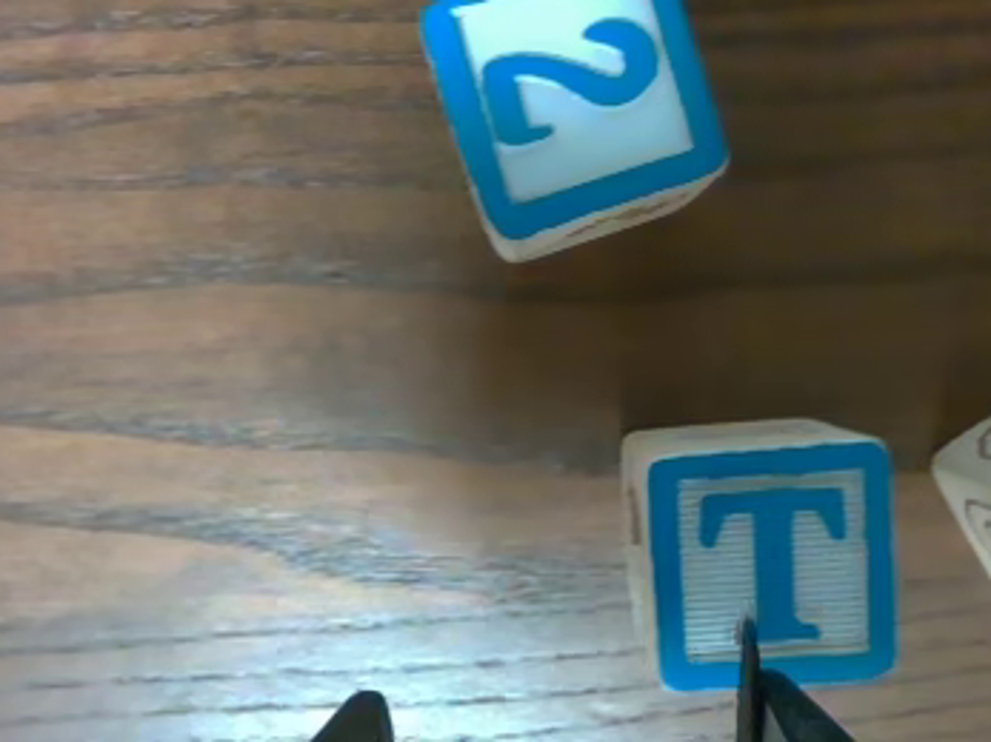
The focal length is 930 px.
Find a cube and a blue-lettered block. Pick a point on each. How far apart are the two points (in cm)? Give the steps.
Cube: pixel (566, 67), depth: about 10.8 cm
Blue-lettered block: pixel (763, 495), depth: about 11.2 cm
Offset in the image plane: about 5.6 cm
Depth offset = 11.2 - 10.8 = 0.4 cm
Distance = sqrt(offset in the image plane^2 + depth offset^2) = sqrt(5.6^2 + 0.4^2) = 5.6 cm
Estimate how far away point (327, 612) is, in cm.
14.4
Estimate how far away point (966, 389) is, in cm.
14.2
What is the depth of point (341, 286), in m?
0.139
